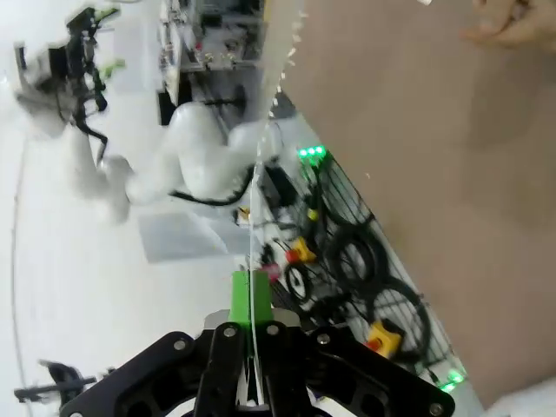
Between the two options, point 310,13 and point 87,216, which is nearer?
point 310,13

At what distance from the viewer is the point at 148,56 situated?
2083mm

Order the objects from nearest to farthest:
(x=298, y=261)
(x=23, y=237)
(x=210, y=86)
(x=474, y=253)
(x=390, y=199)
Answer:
(x=474, y=253), (x=390, y=199), (x=298, y=261), (x=23, y=237), (x=210, y=86)

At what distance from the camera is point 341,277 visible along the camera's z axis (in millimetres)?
888

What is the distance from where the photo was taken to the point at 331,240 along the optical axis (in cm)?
89.0

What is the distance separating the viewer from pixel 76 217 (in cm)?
255.2

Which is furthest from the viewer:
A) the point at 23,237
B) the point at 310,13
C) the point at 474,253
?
the point at 23,237

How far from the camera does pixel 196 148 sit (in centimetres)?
71.4

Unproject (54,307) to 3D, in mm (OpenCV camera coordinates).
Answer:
(-2036, 824, 2268)

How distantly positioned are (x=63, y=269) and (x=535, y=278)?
3121 mm

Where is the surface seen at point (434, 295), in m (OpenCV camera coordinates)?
(0.246, 0.125, 0.447)

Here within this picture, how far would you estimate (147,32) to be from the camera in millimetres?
2006

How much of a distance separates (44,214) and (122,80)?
1571 millimetres

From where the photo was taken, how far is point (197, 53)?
2.601 metres

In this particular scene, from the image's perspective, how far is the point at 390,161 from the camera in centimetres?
48.4

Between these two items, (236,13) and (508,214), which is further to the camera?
(236,13)

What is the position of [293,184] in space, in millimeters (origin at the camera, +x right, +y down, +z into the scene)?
(46, -103, 1024)

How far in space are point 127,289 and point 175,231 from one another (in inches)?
67.46

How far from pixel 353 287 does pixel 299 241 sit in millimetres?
253

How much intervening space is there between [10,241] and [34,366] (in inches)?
52.27

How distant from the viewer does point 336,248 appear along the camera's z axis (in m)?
0.888

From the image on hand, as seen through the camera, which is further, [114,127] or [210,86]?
[210,86]

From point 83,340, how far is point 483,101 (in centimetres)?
300.1
